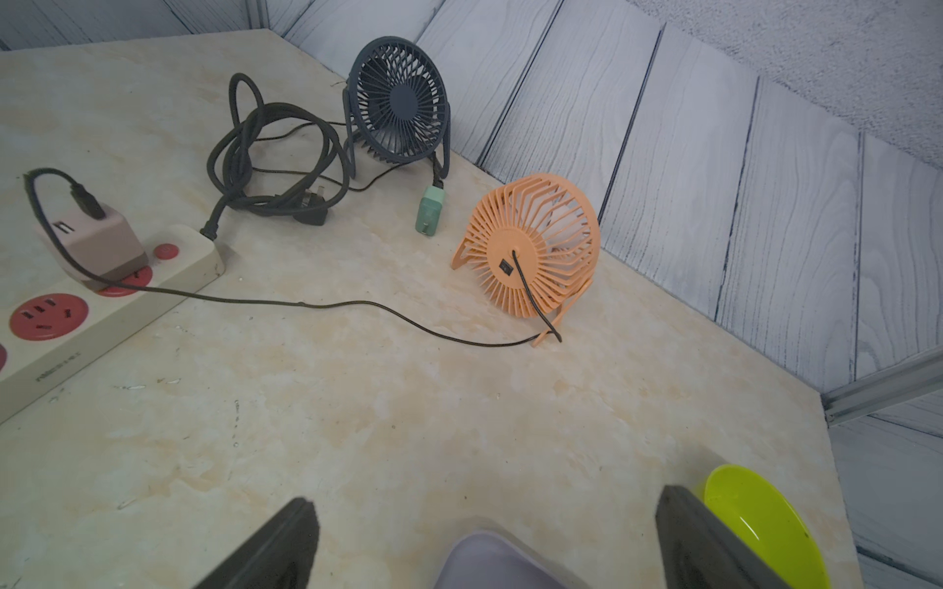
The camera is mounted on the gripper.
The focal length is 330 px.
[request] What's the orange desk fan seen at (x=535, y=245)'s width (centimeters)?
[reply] Around 13.5 cm across.
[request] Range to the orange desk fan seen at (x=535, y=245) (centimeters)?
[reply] Looks like 31.8 cm.
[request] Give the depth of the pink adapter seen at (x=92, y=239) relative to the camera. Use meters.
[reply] 0.219 m from the camera.
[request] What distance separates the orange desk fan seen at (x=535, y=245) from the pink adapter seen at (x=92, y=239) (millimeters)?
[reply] 329 mm or so.
